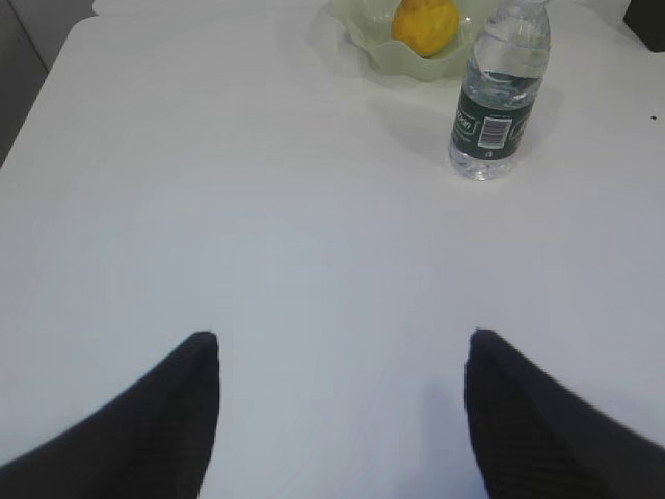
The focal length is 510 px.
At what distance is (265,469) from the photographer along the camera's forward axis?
1.033 ft

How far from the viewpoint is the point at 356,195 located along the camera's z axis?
44.9 cm

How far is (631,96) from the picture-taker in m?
0.523

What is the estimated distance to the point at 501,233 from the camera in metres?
0.420

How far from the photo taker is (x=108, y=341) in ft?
1.212

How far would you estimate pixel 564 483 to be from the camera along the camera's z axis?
0.073m

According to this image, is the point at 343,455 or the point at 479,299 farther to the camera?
the point at 479,299

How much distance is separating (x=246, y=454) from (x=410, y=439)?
0.103 m

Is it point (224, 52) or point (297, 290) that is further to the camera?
point (224, 52)

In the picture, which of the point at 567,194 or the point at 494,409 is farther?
the point at 567,194

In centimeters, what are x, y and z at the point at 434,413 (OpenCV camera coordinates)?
(6.6, 11.7, 33.2)

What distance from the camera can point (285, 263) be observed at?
16.01 inches

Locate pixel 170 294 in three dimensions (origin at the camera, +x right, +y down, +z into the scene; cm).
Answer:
(-12.4, 4.7, 39.2)

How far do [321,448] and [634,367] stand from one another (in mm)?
217

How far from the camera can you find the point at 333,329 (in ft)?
1.216

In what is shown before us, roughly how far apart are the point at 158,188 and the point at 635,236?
40.6cm

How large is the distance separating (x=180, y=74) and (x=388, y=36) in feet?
0.790

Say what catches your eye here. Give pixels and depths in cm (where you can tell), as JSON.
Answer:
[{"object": "water bottle", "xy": [499, 87]}, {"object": "pear", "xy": [425, 23], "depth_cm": 53.5}, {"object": "plate", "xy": [417, 56], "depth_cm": 51.4}]
